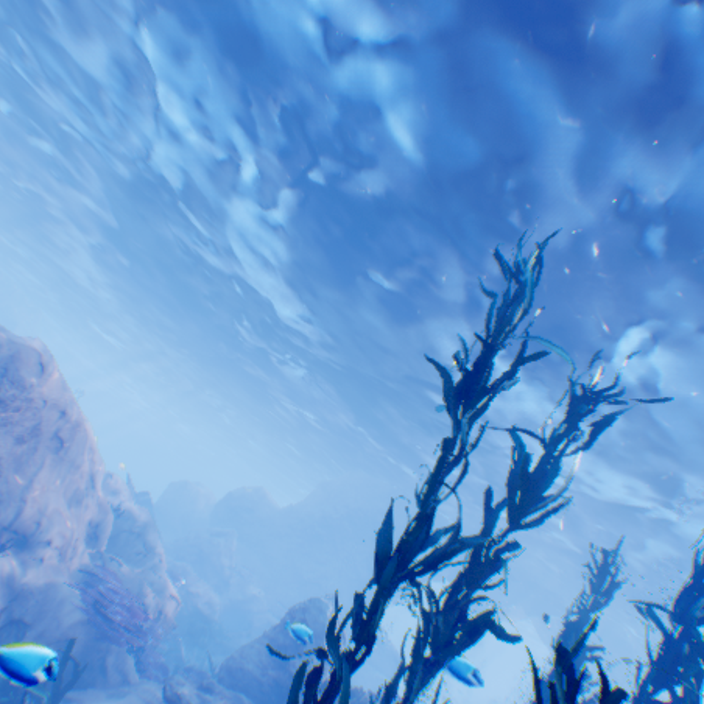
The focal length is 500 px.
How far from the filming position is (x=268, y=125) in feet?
41.2

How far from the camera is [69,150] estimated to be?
18937mm

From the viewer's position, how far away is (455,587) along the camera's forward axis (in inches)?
191

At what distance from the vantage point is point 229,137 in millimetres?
13645

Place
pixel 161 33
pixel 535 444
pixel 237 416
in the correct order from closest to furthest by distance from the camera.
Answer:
pixel 161 33 < pixel 535 444 < pixel 237 416

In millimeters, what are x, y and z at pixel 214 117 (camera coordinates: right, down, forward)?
(-3624, -6020, 13347)

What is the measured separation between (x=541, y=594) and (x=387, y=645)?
938 cm

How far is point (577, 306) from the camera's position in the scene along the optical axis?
39.0 ft

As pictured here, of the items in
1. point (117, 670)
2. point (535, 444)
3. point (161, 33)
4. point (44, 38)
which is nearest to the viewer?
point (117, 670)

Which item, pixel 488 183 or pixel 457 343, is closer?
pixel 488 183

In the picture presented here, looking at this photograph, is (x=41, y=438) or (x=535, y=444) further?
(x=535, y=444)

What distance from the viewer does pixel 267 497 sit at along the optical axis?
3155 cm

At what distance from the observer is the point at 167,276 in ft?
77.5

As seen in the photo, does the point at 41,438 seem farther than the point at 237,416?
No

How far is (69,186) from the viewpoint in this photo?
70.4ft

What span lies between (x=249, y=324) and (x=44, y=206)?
1252cm

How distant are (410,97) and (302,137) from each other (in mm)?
3206

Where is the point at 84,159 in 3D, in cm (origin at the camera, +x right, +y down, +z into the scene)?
(-1007, -713, 1886)

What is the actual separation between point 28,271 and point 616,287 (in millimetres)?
41099

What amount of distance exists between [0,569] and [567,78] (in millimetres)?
13354

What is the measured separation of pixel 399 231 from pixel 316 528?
22645 millimetres

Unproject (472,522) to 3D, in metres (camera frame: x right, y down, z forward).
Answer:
(6.93, 9.98, 28.54)

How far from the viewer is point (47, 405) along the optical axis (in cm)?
1099
